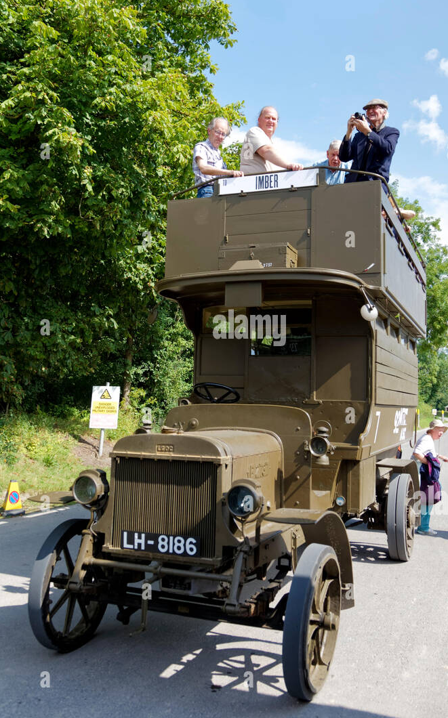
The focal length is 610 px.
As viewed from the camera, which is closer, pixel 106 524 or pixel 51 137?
pixel 106 524

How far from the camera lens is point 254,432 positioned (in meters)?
5.14

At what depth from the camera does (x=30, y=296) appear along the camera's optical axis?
13.0 meters

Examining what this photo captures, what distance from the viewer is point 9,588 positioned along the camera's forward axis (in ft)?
19.7

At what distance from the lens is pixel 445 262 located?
35245 millimetres

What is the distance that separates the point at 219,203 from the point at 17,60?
686cm

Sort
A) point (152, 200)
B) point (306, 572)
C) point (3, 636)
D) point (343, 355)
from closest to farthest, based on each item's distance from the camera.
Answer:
1. point (306, 572)
2. point (3, 636)
3. point (343, 355)
4. point (152, 200)

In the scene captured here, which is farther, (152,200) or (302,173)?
(152,200)

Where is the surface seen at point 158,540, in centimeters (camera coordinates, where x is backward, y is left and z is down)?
(-419, 44, 124)

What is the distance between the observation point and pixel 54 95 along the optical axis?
33.2ft

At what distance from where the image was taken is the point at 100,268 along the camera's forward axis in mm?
14227

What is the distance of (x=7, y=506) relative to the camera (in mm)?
9440

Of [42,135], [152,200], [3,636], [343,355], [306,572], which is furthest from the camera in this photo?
[152,200]

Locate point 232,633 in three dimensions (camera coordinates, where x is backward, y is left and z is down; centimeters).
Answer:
(-507, -8, 227)

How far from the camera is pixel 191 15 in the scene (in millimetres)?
15856

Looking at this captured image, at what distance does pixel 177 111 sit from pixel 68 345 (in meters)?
5.63

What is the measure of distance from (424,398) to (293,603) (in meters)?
67.0

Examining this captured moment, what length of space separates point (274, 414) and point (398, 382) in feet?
11.1

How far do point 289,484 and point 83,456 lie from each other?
947cm

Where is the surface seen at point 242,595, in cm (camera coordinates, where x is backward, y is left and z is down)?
(-461, -14, 178)

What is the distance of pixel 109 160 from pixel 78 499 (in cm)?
943

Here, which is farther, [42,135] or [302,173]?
[42,135]

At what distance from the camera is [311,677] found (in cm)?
387
